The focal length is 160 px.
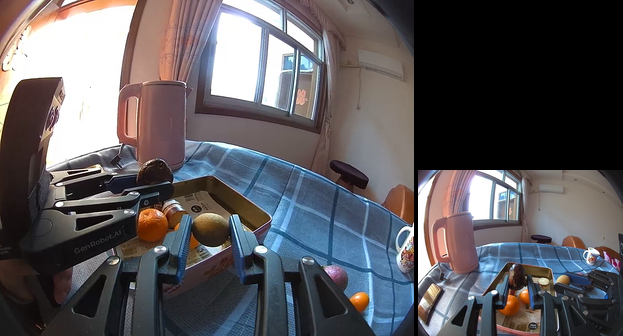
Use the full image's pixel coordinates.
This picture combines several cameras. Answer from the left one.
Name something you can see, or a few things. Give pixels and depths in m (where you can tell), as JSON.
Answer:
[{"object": "small orange", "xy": [359, 301]}, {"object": "purple fruit", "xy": [335, 276]}, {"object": "round yellow-green fruit", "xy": [211, 229], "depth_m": 0.107}]

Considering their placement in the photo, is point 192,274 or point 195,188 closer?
point 192,274

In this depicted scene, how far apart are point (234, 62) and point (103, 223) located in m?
1.462

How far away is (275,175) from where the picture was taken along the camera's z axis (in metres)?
0.360

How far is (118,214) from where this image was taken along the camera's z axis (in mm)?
84

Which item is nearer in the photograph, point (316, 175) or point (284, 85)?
point (316, 175)

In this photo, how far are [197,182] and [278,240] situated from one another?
0.173 m

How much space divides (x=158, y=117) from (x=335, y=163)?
6.599ft

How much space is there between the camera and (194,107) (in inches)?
42.25

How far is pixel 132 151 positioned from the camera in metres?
0.452

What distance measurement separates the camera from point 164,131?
0.368 metres

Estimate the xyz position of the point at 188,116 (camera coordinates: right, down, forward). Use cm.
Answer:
(-14.4, -44.8, 108.9)

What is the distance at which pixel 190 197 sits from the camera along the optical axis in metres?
0.294

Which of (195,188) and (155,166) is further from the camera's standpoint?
(195,188)

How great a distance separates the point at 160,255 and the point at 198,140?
3.896 ft

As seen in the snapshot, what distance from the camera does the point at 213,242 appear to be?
0.352 feet

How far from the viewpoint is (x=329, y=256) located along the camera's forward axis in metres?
0.185

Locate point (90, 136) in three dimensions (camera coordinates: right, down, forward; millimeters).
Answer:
(-983, -346, 1013)
